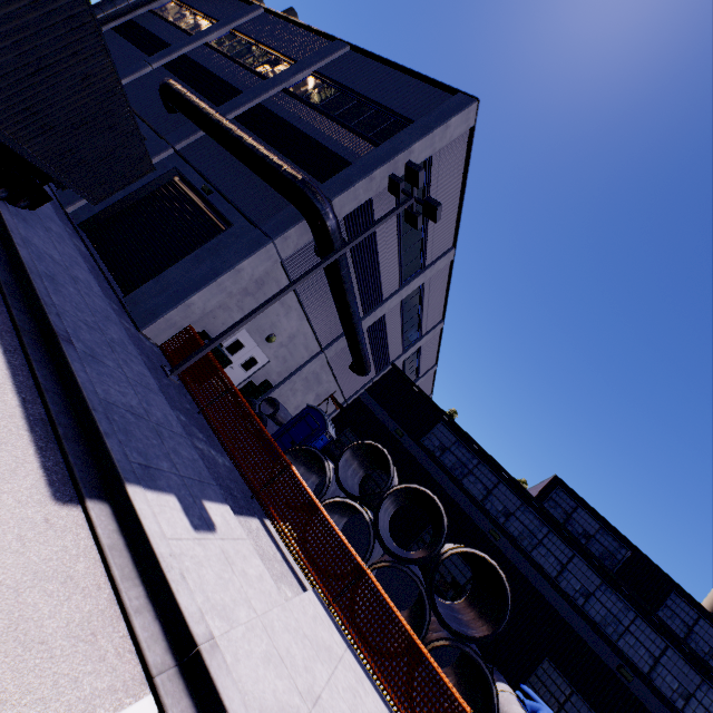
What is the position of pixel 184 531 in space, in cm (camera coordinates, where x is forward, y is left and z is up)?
(481, 232, -237)

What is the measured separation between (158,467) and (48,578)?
2532 mm

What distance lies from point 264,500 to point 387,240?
1237 centimetres

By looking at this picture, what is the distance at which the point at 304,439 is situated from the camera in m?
14.7

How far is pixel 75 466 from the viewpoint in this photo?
4.17 m

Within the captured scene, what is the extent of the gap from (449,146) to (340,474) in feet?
45.8

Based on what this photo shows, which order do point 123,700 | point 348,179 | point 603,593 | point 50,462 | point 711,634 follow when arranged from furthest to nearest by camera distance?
point 711,634 → point 603,593 → point 348,179 → point 50,462 → point 123,700

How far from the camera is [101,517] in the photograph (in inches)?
156

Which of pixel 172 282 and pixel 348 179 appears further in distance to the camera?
pixel 348 179

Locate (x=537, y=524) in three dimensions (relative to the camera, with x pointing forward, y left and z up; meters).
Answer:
(15.70, -7.97, -7.38)

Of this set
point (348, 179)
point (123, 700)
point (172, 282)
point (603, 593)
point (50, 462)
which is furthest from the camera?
point (603, 593)

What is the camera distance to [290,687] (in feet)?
14.4

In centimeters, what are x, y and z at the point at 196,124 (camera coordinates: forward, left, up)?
(1447, 649, 943)

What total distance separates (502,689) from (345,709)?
371 inches

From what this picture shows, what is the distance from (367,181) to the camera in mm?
12969

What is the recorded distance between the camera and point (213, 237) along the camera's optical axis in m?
12.7

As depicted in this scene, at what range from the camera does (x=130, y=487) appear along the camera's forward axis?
4.41 metres

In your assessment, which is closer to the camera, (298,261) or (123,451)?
(123,451)

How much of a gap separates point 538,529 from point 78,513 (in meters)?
17.1

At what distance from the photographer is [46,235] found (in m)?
9.09

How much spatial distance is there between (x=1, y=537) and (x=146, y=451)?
8.59 feet

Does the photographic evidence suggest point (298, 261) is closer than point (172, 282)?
No

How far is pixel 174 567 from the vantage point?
4.04 m
